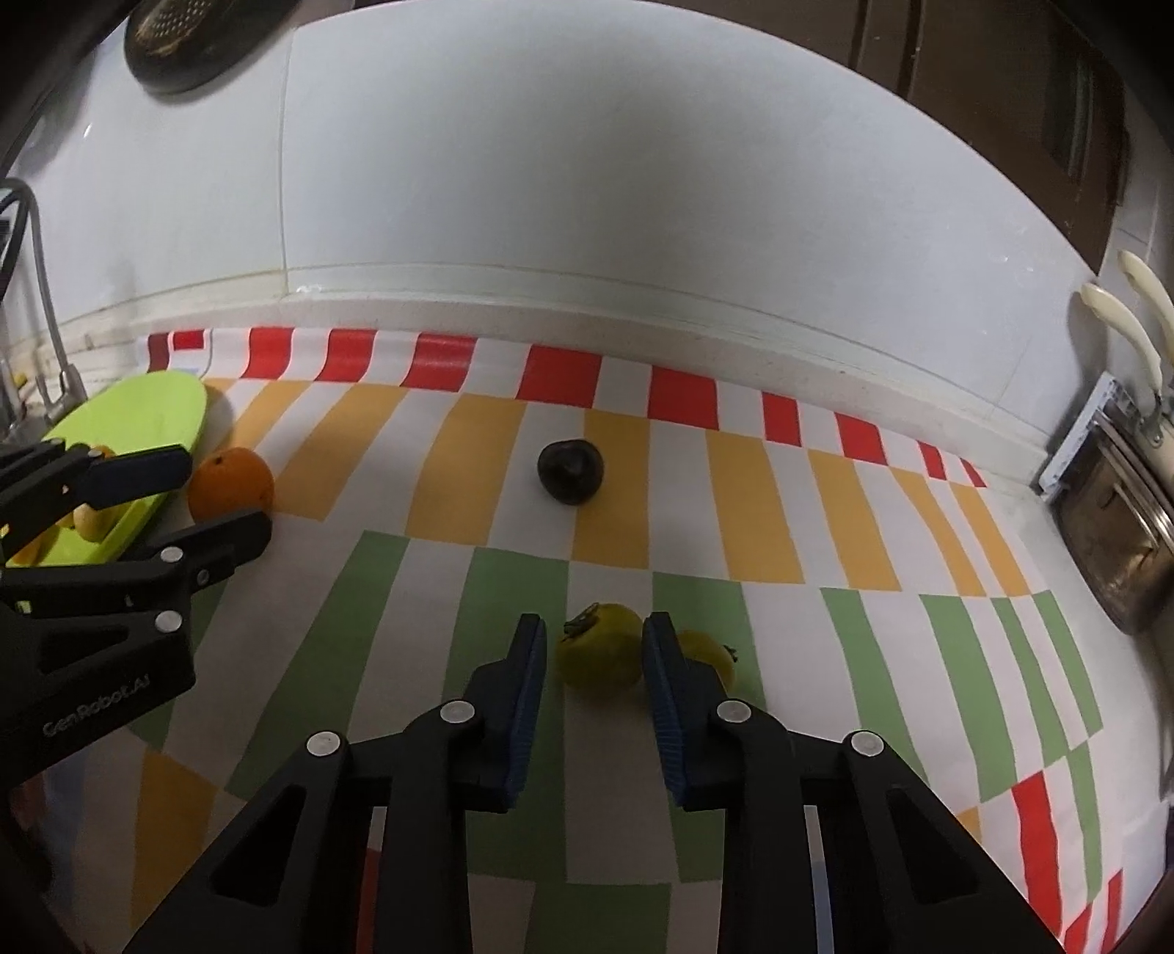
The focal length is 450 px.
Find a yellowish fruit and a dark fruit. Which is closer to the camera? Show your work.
Yellowish fruit: at (596, 657), depth ≈ 12.4 cm
Dark fruit: at (569, 465), depth ≈ 18.5 cm
Compare the depths: 12.4 < 18.5
Answer: yellowish fruit
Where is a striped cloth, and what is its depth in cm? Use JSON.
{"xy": [850, 555], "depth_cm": 20.0}
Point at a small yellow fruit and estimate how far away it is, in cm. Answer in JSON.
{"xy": [698, 647], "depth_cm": 12.7}
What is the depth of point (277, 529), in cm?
15.7
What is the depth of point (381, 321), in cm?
24.7
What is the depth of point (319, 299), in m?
0.234
